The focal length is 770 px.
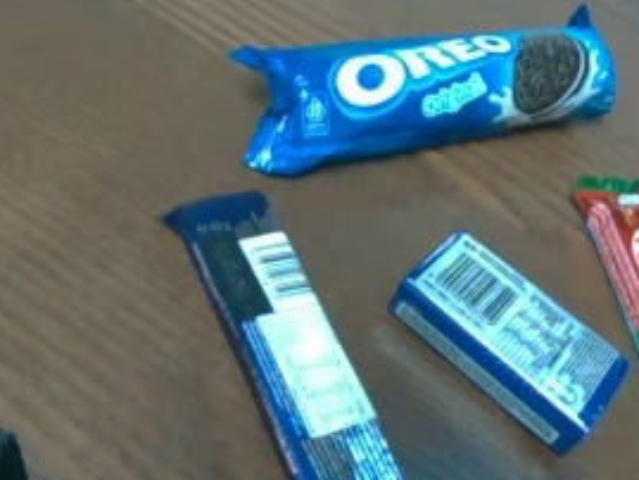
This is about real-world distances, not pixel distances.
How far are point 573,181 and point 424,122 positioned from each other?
0.086 metres

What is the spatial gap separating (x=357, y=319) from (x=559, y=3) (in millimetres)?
274

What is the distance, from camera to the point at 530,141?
35.6 cm

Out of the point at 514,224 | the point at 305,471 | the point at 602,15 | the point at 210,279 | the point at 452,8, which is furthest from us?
the point at 602,15

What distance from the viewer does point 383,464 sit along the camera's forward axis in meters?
0.221

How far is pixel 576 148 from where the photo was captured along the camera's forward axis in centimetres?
36.2

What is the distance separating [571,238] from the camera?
32.2cm

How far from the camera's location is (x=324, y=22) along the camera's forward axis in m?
0.374

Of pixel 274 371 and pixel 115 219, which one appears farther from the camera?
pixel 115 219

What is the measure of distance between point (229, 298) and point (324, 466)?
0.197 feet

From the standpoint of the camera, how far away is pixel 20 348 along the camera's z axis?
237 millimetres

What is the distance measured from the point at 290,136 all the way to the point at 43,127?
3.58 inches

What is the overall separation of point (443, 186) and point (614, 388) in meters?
0.112

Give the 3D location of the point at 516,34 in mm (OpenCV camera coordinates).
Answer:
(86, -90, 328)

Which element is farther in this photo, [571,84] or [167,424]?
[571,84]

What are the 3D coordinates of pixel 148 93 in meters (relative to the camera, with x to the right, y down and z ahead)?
(-0.068, -0.059, 0.315)

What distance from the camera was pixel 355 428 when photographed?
225mm

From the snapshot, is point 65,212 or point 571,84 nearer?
point 65,212

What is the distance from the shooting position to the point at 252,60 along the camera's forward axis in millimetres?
294

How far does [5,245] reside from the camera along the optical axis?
25.7cm

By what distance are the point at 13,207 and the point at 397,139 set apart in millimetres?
144

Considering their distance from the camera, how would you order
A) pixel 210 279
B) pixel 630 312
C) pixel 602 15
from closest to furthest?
pixel 210 279 < pixel 630 312 < pixel 602 15

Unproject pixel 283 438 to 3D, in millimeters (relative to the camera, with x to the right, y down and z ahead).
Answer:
(-10, 55, 220)
